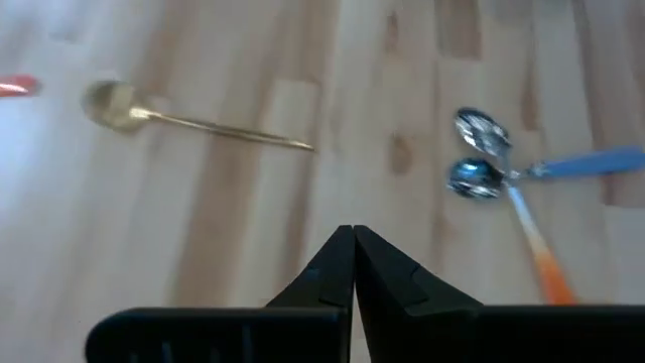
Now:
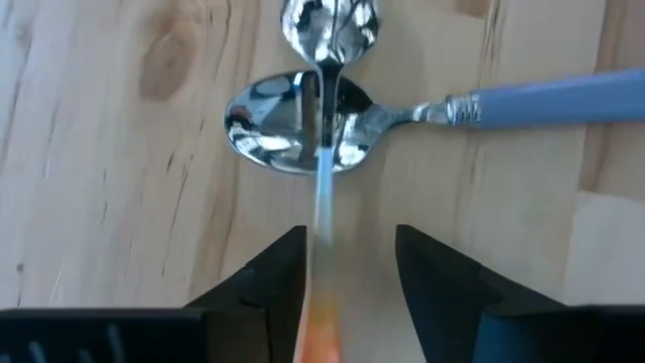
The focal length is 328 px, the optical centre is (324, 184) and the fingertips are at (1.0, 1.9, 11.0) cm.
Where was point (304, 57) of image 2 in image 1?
[481, 151]
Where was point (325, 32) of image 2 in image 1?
[483, 139]
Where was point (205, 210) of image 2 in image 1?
[431, 223]
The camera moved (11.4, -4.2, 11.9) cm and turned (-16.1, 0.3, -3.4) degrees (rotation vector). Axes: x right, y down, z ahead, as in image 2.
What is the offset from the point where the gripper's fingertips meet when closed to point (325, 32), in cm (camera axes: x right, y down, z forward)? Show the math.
In image 1: (483, 139)
Lens distortion: small
Corrected for the turn = (483, 139) rotated by (16.1, -0.3, 3.4) degrees = (499, 50)
Shift in x = 499 − 325 = 174 px
Pixels from centre = 499 − 324 = 175 px
Depth = (focal length × move right − pixels from centre × move ahead) / shift = (328 × 11.4 − 175 × 11.9) / 174 = (3739.2 − 2082.5) / 174 = 1656.7 / 174 = 9.5 cm
Right of the camera = (x − centre x) × depth / focal length = (325 − 324) × 9.5 / 328 = 0.0 cm
Down from the camera = (y − centre y) × depth / focal length = (32 − 184) × 9.5 / 328 = -4.4 cm
Offset = (right, down, depth) − fingertips = (0.0, -4.4, 9.5) − (1.0, 1.9, 11.0) = (-1.0, -6.3, -1.5) cm
Between the fingers? no
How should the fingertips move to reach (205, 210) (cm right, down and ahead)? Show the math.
In image 1: (431, 223)
Lens distortion: small
Corrected for the turn = (431, 223) rotated by (16.1, -0.3, 3.4) degrees = (430, 137)
Shift in x = 430 − 205 = 225 px
Pixels from centre = 430 − 324 = 106 px
Depth = (focal length × move right − pixels from centre × move ahead) / shift = (328 × 11.4 − 106 × 11.9) / 225 = (3739.2 − 1261.4) / 225 = 2477.8 / 225 = 11.0 cm
Right of the camera = (x − centre x) × depth / focal length = (205 − 324) × 11.0 / 328 = -4.0 cm
Down from the camera = (y − centre y) × depth / focal length = (210 − 184) × 11.0 / 328 = 0.9 cm
Offset = (right, down, depth) − fingertips = (-4.0, 0.9, 11.0) − (1.0, 1.9, 11.0) = (-5.0, -1.0, 0.0) cm
Between the fingers? no
